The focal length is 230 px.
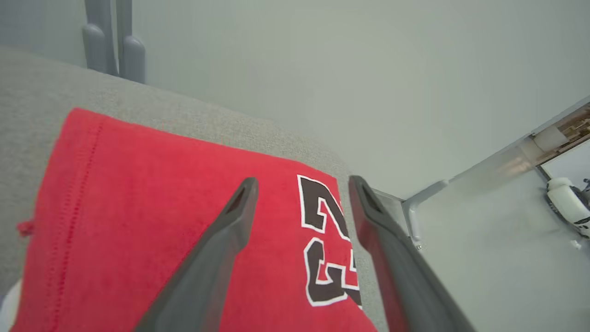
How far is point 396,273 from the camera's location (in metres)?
0.065

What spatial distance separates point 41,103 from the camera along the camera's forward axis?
0.168 metres

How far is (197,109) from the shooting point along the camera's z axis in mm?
249

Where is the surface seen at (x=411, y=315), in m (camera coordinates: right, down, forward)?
(0.029, 0.037, 0.054)

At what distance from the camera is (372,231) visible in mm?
81

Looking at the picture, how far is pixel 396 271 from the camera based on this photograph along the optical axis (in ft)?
0.214

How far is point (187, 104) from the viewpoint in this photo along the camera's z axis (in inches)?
9.67

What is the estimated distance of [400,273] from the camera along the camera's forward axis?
64mm

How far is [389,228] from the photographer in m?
0.078

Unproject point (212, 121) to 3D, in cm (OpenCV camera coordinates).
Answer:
(-8.8, -4.5, 24.8)

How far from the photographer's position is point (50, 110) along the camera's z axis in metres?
0.164
